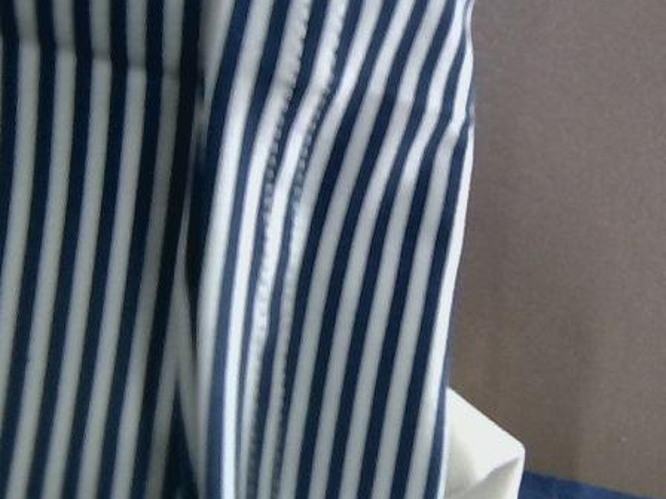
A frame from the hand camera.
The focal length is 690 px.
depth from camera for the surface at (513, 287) Close to 159 millimeters.
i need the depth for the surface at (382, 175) Estimated at 145 millimeters.
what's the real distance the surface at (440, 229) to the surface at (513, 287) Just about 26 millimeters.
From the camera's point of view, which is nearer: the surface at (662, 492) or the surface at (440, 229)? The surface at (440, 229) is closer.
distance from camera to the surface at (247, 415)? Close to 142 millimeters.
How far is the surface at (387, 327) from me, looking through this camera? Maybe 145 millimeters.
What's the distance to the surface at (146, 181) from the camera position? The depth is 140 millimeters.
